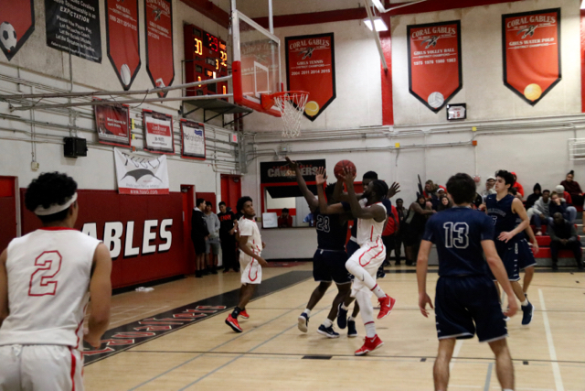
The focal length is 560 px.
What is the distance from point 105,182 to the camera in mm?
11977

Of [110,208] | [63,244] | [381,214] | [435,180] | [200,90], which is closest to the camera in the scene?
[63,244]

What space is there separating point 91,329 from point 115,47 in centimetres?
1099

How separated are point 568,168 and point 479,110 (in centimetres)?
303

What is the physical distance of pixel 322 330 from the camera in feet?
22.6

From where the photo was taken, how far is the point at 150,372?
565 cm

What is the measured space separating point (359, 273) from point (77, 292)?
3911mm

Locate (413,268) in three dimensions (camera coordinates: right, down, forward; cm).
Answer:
(325, 196, 1514)

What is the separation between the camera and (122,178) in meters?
12.4

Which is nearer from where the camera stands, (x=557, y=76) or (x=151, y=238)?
(x=151, y=238)

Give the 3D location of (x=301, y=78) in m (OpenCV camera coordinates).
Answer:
(0.29, -3.84, 18.53)

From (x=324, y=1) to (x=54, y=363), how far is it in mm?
17443

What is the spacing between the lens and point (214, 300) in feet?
34.2

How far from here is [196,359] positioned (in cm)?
609

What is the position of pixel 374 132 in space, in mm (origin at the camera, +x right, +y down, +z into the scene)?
(2593, -1999, 17891)

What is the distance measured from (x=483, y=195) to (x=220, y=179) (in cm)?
790

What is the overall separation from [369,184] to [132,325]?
4.29 meters

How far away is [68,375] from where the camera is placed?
247 cm

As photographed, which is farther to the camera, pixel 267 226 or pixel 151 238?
pixel 267 226

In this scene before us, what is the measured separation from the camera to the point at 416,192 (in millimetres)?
17594

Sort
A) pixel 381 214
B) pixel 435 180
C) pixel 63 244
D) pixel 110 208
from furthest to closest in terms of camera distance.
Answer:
pixel 435 180, pixel 110 208, pixel 381 214, pixel 63 244

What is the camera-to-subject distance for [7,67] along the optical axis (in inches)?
378

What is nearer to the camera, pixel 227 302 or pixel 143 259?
pixel 227 302
